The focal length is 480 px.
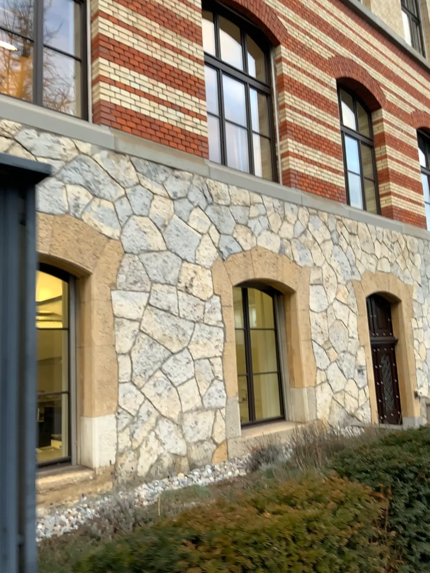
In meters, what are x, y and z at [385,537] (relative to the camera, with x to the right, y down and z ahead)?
(0.71, 1.07, 1.98)

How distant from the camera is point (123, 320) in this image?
4816 mm

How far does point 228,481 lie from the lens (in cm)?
283

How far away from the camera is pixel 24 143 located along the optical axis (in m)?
4.36

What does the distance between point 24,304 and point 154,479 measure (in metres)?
3.75

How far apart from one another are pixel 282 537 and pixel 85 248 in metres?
3.62

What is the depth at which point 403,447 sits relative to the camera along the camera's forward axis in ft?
7.94

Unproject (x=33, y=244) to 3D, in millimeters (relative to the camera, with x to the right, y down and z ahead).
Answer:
(-528, -106, 1396)

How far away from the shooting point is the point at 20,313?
1.33 metres

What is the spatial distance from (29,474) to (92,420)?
3448 millimetres

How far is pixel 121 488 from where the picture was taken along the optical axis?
448 cm

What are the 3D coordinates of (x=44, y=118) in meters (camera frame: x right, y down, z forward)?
(-1.63, -1.56, 4.61)

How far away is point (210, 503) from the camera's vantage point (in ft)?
5.88

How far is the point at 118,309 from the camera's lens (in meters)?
4.79

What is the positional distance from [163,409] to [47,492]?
1321 millimetres

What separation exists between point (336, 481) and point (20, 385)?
142 centimetres

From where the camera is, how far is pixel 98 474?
175 inches
